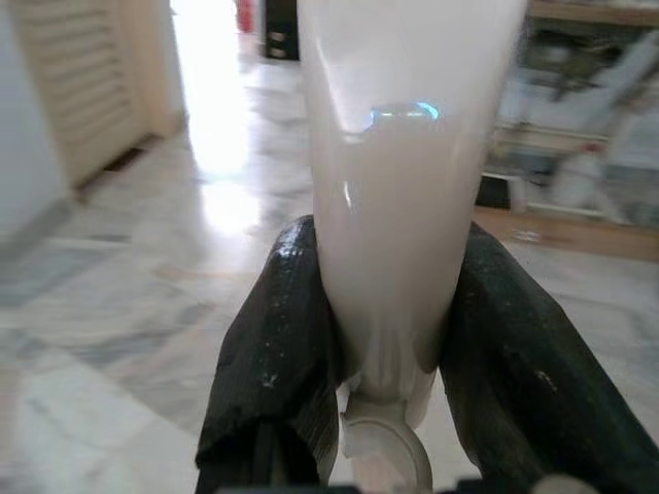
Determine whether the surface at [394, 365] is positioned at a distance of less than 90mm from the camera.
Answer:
yes
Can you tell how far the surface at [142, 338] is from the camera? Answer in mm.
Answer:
993mm
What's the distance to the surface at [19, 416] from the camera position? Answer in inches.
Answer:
33.4in
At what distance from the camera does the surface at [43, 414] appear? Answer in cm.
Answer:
85.0cm
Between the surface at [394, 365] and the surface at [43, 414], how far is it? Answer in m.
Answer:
1.035m
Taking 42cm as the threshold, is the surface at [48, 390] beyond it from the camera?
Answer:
yes
